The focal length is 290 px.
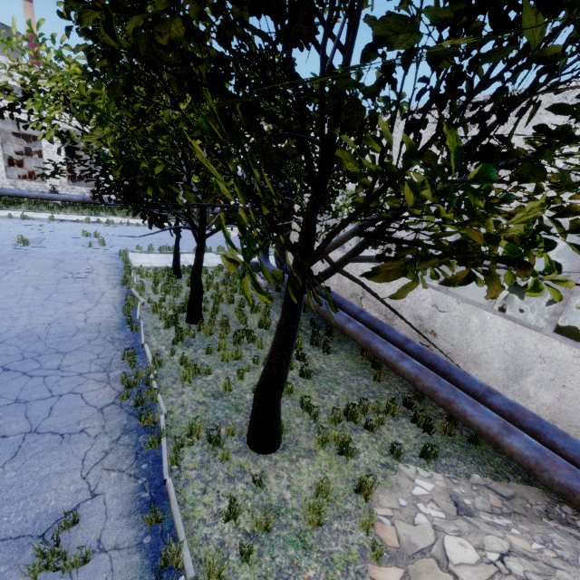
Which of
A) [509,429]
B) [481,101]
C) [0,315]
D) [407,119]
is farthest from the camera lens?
[0,315]

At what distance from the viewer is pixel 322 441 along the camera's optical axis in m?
6.11

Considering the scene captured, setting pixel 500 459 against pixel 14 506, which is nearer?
pixel 14 506

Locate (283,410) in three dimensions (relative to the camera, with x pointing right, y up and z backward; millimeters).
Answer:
(-164, -2911, -6977)

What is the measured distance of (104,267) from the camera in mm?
14109

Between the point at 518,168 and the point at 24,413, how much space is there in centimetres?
868

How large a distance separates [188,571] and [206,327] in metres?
6.28

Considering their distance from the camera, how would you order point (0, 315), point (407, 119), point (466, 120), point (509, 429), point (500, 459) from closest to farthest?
point (466, 120) → point (407, 119) → point (509, 429) → point (500, 459) → point (0, 315)

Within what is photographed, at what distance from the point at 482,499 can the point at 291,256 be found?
1271 centimetres

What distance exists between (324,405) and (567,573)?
15.0ft

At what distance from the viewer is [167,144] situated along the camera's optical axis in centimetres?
1003

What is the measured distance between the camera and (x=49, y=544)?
399cm

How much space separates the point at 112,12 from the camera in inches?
82.1

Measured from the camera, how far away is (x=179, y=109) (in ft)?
15.8

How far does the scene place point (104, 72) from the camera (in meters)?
5.10

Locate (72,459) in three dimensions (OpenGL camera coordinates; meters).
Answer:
(-3.86, -2.99, -5.13)

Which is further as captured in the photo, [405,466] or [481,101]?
[481,101]

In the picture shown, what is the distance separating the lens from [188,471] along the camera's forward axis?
523 centimetres

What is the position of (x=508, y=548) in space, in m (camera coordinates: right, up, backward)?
(3.13, -3.70, -4.15)

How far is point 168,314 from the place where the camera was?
420 inches

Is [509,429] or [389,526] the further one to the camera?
[509,429]

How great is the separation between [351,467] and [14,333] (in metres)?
9.67

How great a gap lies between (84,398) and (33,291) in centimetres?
699
